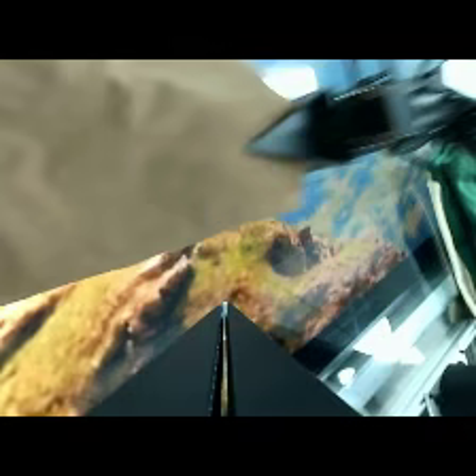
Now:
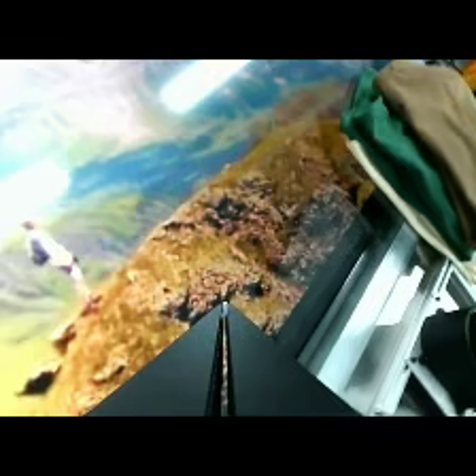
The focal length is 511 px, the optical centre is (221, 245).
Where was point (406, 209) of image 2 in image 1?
[457, 262]
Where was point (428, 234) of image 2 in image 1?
[466, 291]
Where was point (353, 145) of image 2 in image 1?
[434, 186]
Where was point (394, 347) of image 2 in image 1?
[414, 380]
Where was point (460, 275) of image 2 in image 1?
out of view
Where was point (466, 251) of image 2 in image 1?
out of view
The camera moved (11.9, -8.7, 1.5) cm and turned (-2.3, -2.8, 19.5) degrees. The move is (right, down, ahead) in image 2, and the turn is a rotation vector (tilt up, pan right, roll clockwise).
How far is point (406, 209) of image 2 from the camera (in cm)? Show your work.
In image 1: (457, 262)
Lens distortion: small
Corrected for the turn = (457, 262) rotated by (2.3, 2.8, -19.5) degrees = (477, 156)
Shift in x = 477 - 406 = 71 px
Pixels from centre = 477 - 221 = 256 px
Depth = (focal length × move right - pixels from centre × move ahead) / shift = (511 × 11.9 - 256 × 1.5) / 71 = (6080.9 - 384) / 71 = 5696.9 / 71 = 80.2 cm
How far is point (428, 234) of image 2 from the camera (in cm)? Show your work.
In image 1: (466, 291)
Lens distortion: small
Corrected for the turn = (466, 291) rotated by (2.3, 2.8, -19.5) degrees = (495, 181)
Shift in x = 495 - 428 = 67 px
Pixels from centre = 495 - 221 = 274 px
Depth = (focal length × move right - pixels from centre × move ahead) / shift = (511 × 11.9 - 274 × 1.5) / 67 = (6080.9 - 411) / 67 = 5669.9 / 67 = 84.6 cm
